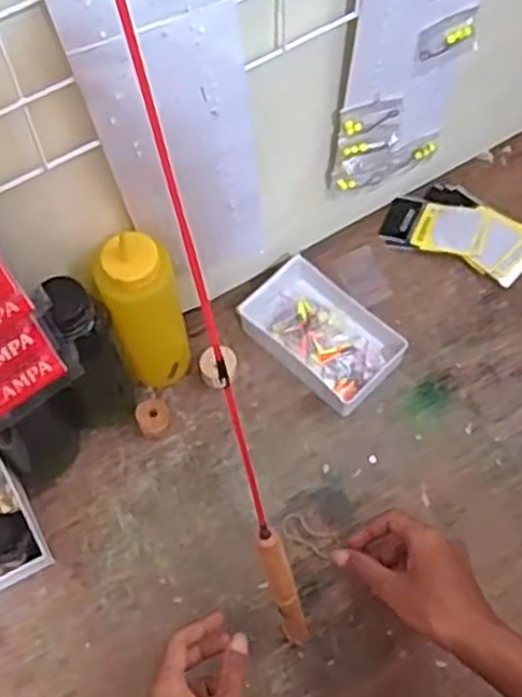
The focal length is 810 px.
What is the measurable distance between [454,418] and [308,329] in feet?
0.503

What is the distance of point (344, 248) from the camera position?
80.7 centimetres

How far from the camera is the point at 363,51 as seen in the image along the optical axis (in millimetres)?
581

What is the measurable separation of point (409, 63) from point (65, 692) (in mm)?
554

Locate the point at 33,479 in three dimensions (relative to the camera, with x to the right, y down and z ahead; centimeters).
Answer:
(-20.0, 11.6, 70.3)

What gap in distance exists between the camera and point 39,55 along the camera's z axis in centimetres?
43.7

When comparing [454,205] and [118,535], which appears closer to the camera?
[118,535]

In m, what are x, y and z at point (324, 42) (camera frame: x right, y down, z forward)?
(0.045, -0.219, 0.590)

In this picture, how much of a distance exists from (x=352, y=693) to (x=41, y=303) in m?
0.391

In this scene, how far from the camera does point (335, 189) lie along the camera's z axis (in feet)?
2.412

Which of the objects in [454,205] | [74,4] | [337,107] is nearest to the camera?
[74,4]

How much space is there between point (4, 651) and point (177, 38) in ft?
1.613

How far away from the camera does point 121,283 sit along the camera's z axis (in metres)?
0.605

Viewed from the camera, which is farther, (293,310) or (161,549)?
(293,310)

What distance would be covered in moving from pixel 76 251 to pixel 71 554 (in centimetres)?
26.0

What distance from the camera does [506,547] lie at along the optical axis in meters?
0.692

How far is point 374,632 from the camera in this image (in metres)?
0.656

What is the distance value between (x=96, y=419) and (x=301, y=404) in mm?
187

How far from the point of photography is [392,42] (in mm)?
584

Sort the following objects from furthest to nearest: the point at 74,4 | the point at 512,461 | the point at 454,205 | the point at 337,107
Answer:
the point at 454,205, the point at 512,461, the point at 337,107, the point at 74,4

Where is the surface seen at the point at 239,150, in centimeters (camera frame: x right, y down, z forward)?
(-1.5, -13.8, 56.7)

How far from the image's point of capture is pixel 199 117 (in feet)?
1.700
